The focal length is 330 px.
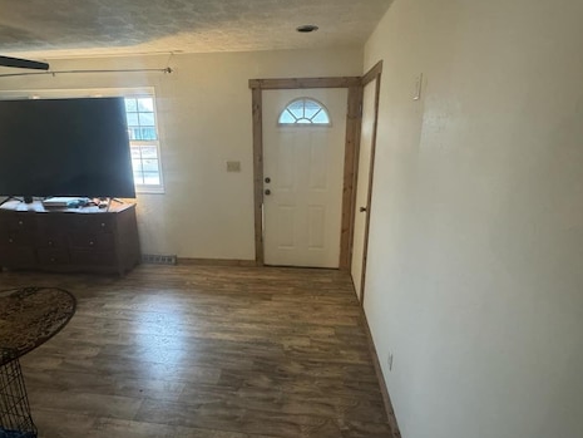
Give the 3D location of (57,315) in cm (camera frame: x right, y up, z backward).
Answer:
(-214, -88, -283)

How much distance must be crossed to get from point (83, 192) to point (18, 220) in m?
0.82

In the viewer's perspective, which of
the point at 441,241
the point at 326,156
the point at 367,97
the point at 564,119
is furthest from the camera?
the point at 326,156

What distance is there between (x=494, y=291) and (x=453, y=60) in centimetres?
82

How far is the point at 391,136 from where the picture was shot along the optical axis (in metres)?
2.11

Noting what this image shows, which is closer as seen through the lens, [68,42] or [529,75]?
[529,75]

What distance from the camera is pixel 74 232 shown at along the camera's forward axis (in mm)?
3453

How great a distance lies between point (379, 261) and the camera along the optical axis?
241 cm

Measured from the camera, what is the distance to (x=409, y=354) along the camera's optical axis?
1675mm

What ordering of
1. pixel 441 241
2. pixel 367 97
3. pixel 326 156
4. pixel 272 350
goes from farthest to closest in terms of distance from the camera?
pixel 326 156 → pixel 367 97 → pixel 272 350 → pixel 441 241

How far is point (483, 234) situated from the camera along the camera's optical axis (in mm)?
1012

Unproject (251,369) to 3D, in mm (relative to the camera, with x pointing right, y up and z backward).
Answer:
(-294, -1048, -2283)

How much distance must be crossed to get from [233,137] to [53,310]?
2443 millimetres

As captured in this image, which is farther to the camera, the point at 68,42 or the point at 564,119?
the point at 68,42

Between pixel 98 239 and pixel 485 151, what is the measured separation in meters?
3.70

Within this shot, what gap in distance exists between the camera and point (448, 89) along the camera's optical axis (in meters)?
1.27

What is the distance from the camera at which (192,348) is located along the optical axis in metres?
2.48

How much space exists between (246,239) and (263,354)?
1659 mm

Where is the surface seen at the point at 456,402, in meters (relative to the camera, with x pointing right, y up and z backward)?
(0.55, -0.61, -1.15)

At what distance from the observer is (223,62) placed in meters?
3.34

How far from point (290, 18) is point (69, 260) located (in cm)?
337

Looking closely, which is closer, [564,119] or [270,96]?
[564,119]

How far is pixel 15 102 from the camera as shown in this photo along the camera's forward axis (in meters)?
3.24
